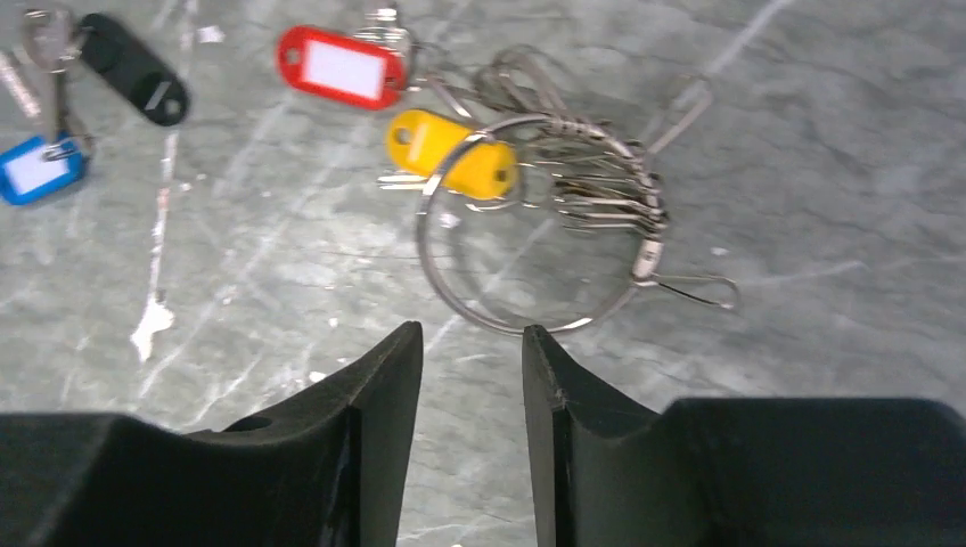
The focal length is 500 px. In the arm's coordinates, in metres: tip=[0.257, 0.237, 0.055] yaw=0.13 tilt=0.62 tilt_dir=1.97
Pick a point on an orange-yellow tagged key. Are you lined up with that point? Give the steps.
Orange-yellow tagged key: pixel (424, 136)
Going straight down, the gripper lands at: (499, 288)
Gap right in the image ≈ -0.026 m
Gap up in the image ≈ 0.057 m
Image right, in the arm's axes = (cos(yaw), sin(yaw)) = (cos(0.13), sin(0.13)) = (0.992, 0.130)
Image up, in the arm's axes = (-sin(yaw), cos(yaw)) = (-0.130, 0.992)
Move = gap right × image right + gap up × image up = -0.026 × (0.992, 0.130) + 0.057 × (-0.130, 0.992) = (-0.033, 0.053) m
Goal = tip + move = (0.257, 0.237) + (-0.033, 0.053) = (0.224, 0.290) m
Distance to move = √((-0.033)² + 0.053²) = 0.062 m
Lined up (within 0.02 m)? 0.062 ≥ 0.02, so no
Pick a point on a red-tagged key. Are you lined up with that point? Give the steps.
Red-tagged key: pixel (336, 67)
Going straight down, the gripper lands at: (499, 288)
Gap right in the image ≈ -0.057 m
Gap up in the image ≈ 0.080 m
Image right, in the arm's axes = (cos(yaw), sin(yaw)) = (cos(0.13), sin(0.13)) = (0.992, 0.130)
Image up, in the arm's axes = (-sin(yaw), cos(yaw)) = (-0.130, 0.992)
Move = gap right × image right + gap up × image up = -0.057 × (0.992, 0.130) + 0.080 × (-0.130, 0.992) = (-0.067, 0.072) m
Goal = tip + move = (0.257, 0.237) + (-0.067, 0.072) = (0.190, 0.309) m
Distance to move = √((-0.067)² + 0.072²) = 0.098 m
Lined up (within 0.02 m)? 0.098 ≥ 0.02, so no
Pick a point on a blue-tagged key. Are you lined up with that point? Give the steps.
Blue-tagged key: pixel (34, 176)
Going straight down, the gripper lands at: (499, 288)
Gap right in the image ≈ -0.195 m
Gap up in the image ≈ 0.043 m
Image right, in the arm's axes = (cos(yaw), sin(yaw)) = (cos(0.13), sin(0.13)) = (0.992, 0.130)
Image up, in the arm's axes = (-sin(yaw), cos(yaw)) = (-0.130, 0.992)
Move = gap right × image right + gap up × image up = -0.195 × (0.992, 0.130) + 0.043 × (-0.130, 0.992) = (-0.199, 0.017) m
Goal = tip + move = (0.257, 0.237) + (-0.199, 0.017) = (0.058, 0.254) m
Distance to move = √((-0.199)² + 0.017²) = 0.200 m
Lined up (within 0.02 m)? 0.200 ≥ 0.02, so no
